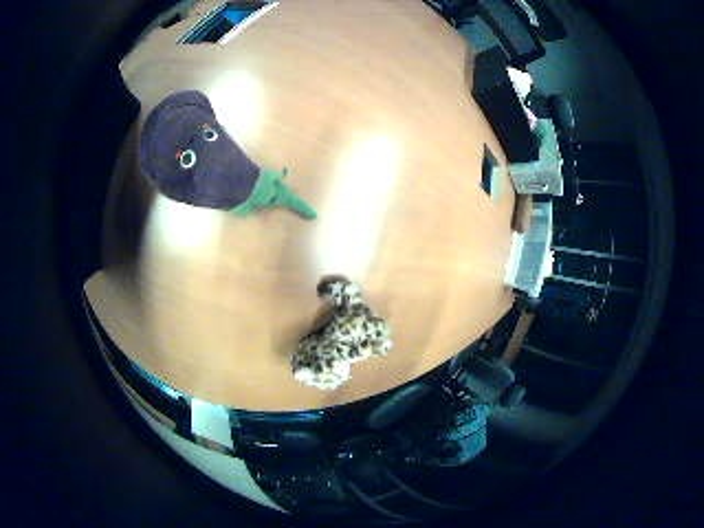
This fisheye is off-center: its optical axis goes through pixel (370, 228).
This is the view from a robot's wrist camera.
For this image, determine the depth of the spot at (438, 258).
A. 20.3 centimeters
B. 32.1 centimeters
B.

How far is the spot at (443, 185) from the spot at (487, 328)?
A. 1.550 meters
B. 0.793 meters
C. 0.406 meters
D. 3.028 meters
B.

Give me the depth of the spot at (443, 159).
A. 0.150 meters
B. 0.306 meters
B.

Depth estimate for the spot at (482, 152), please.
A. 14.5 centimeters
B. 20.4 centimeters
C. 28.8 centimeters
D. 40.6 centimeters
D.

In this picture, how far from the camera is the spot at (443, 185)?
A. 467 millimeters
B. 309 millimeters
B.

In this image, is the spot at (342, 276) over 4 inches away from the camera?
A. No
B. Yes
B.

